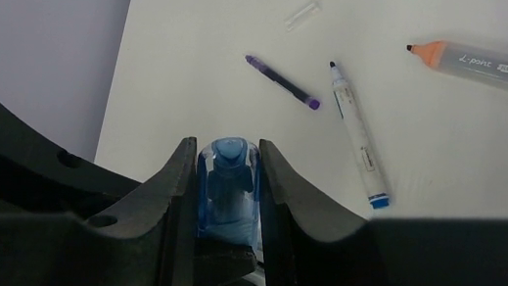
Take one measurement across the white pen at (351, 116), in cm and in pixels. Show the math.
Physical size ≈ 13.6 cm
Edges: (333, 62), (382, 207)
Apparent size = √((382 - 333)² + (207 - 62)²) = 153 px
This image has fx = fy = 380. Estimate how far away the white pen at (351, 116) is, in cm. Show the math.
Depth = focal length × physical size / apparent size = 380 × 13.6 / 153 = 33.8 cm
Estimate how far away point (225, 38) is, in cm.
48.1
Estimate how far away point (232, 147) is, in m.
0.143
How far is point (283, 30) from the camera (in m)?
0.420
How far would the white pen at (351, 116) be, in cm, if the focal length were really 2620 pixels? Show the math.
Depth = focal length × physical size / apparent size = 2620 × 13.6 / 153 = 232.9 cm
